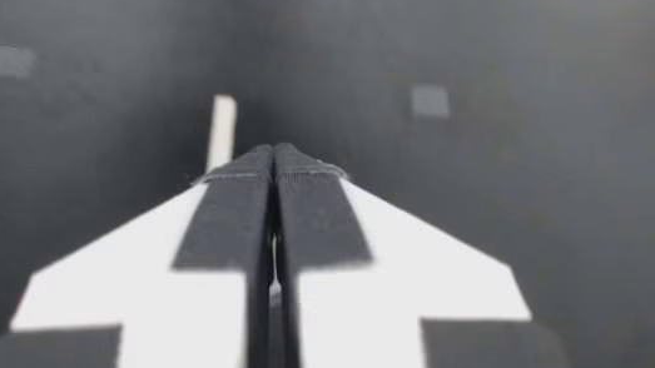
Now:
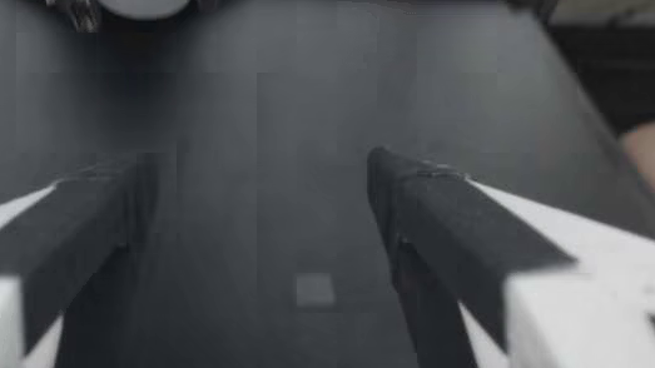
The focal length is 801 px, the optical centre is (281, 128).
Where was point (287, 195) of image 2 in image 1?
[412, 4]
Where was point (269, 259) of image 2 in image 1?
[391, 63]
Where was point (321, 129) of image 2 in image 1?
out of view
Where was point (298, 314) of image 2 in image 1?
[414, 116]
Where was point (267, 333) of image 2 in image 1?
[384, 130]
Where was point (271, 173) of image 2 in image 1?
out of view
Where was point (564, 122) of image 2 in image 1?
out of view
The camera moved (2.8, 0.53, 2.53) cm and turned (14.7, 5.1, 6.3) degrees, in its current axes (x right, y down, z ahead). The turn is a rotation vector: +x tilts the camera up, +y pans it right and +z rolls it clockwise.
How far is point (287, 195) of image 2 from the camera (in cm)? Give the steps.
In image 1: (412, 4)
Lens distortion: small
Corrected for the turn = (412, 4) rotated by (-14.7, -5.1, -6.3) degrees = (336, 201)
Disparity in x = 336 - 287 = 49 px
Pixels from centre = 336 - 281 = 55 px
Depth = (focal length * move right - pixels from centre * move ahead) / disparity = (801 * 2.8 - 55 * 2.53) / 49 = (2242.8 - 139.15) / 49 = 2103.65 / 49 = 42.9 cm
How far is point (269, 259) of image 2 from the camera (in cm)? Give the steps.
In image 1: (391, 63)
Lens distortion: small
Corrected for the turn = (391, 63) rotated by (-14.7, -5.1, -6.3) degrees = (323, 262)
Disparity in x = 323 - 269 = 54 px
Pixels from centre = 323 - 281 = 42 px
Depth = (focal length * move right - pixels from centre * move ahead) / disparity = (801 * 2.8 - 42 * 2.53) / 54 = (2242.8 - 106.26) / 54 = 2136.54 / 54 = 39.6 cm
